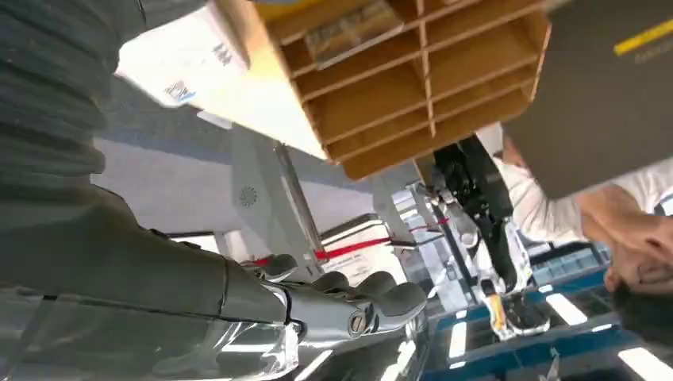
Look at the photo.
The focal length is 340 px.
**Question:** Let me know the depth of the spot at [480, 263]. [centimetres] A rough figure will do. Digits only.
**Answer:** 188

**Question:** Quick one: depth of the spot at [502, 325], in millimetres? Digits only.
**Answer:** 1959

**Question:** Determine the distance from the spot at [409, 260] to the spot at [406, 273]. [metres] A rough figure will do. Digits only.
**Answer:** 0.30

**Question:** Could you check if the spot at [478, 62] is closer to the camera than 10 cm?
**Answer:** no

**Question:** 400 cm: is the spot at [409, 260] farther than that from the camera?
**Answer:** yes

